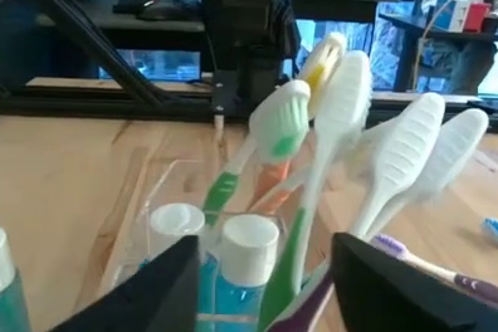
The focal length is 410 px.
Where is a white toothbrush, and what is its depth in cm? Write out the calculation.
Location: (403, 149)
Endpoints: (372, 154), (416, 176)
Size in the image = √((416 − 372)² + (176 − 154)²) = 49 px
Real size ≈ 1.3 cm
Depth = focal length × real size ÷ size in the image = 410 × 1.3 ÷ 49 = 10.9 cm
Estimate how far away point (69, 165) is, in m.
0.405
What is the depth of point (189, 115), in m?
0.523
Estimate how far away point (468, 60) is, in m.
2.456
